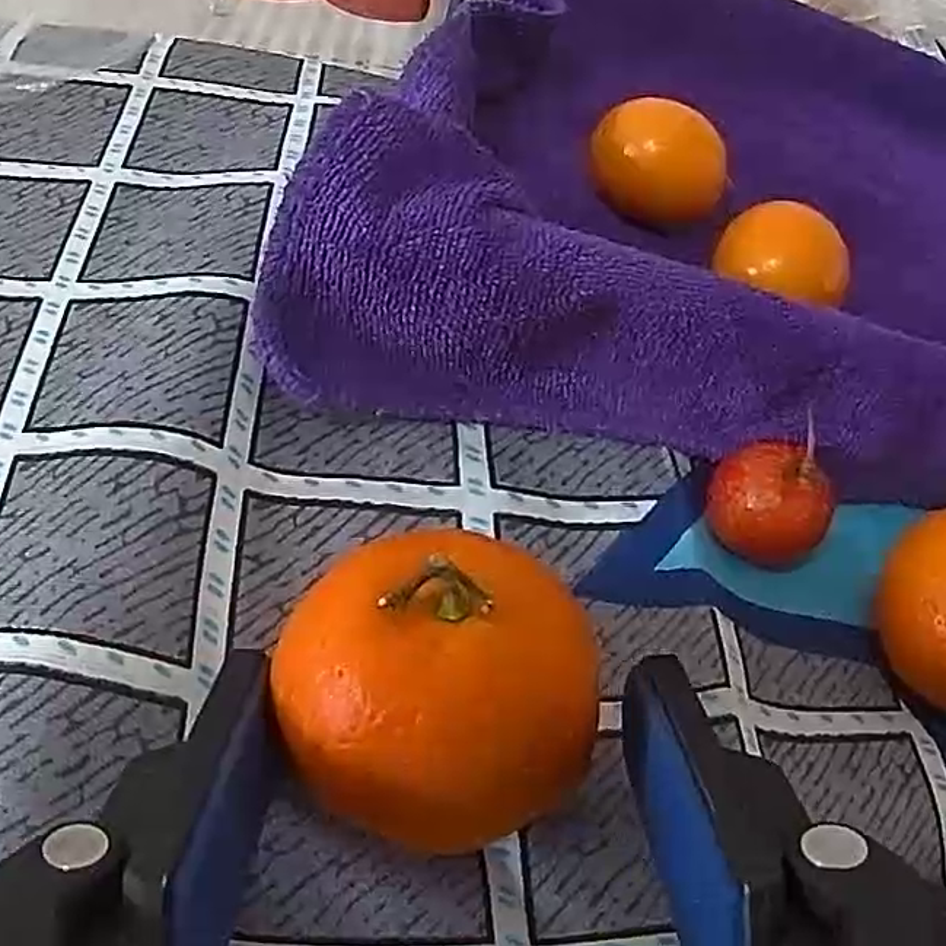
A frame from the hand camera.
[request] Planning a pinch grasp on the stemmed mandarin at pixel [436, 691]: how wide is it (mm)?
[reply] 40 millimeters
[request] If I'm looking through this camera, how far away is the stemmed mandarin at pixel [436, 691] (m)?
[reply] 0.097 meters
